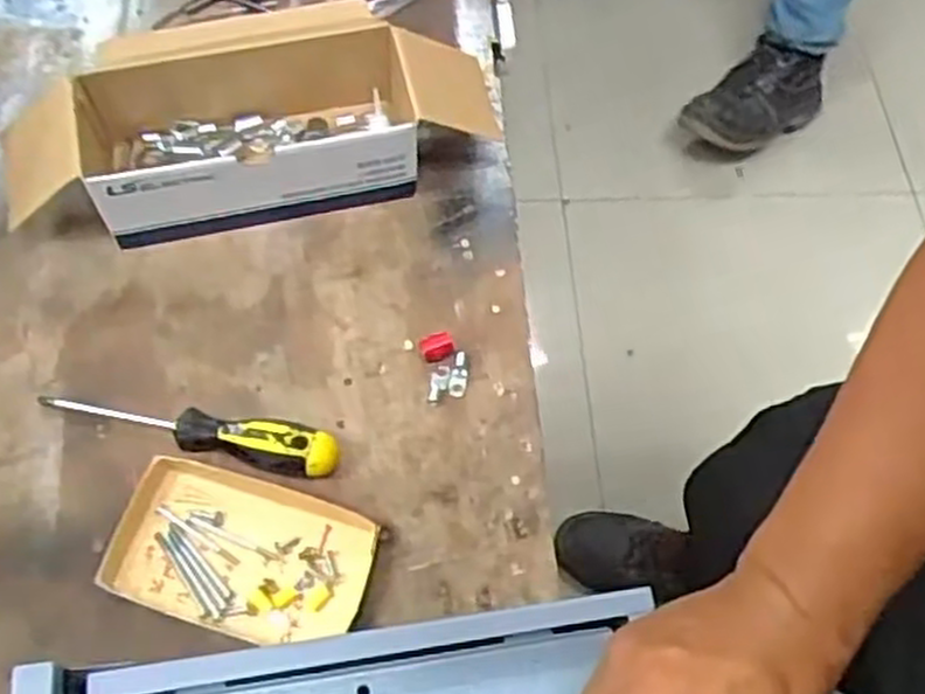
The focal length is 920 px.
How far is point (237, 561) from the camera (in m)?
0.540
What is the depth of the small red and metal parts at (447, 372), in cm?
61.8
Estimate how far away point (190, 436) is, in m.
0.569
